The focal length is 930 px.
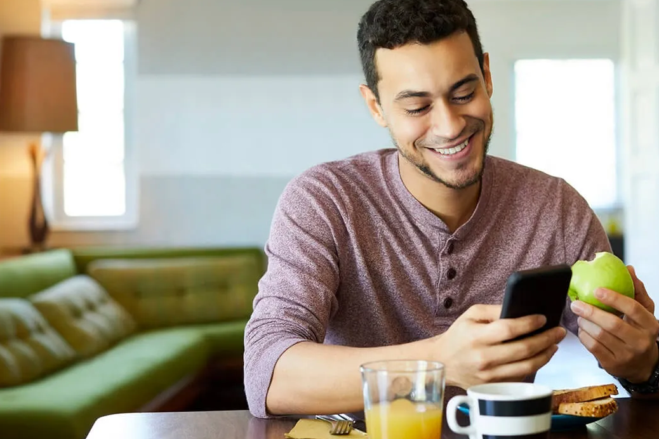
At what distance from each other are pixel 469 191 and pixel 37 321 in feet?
7.85

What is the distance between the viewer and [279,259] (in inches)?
61.1

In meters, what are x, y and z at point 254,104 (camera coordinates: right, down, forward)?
(-0.43, -0.66, 5.39)

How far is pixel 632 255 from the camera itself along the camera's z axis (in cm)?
539

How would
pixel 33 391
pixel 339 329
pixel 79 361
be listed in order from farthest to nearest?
1. pixel 79 361
2. pixel 33 391
3. pixel 339 329

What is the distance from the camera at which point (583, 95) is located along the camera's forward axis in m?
8.33

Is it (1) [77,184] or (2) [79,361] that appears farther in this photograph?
(1) [77,184]

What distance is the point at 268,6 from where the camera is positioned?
5.38 metres

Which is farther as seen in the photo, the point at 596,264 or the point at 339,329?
the point at 339,329

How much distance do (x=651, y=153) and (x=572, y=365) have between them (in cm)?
131

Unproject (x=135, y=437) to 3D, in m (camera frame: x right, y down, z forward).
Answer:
(-0.25, 0.28, 1.21)

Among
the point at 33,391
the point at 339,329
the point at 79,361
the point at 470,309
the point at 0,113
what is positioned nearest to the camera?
the point at 470,309

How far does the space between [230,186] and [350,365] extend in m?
4.20

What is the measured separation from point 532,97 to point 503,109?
34cm

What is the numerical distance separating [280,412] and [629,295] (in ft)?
1.70

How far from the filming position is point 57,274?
4434mm

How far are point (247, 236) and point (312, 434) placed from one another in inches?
169

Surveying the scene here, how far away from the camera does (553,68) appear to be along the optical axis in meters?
8.30

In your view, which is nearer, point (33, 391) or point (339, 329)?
point (339, 329)

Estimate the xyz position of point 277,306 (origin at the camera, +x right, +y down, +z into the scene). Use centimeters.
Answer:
(-8, 14, 145)

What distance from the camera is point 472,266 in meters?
1.63

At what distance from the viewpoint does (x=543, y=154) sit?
8.42 meters

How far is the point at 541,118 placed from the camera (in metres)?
8.40
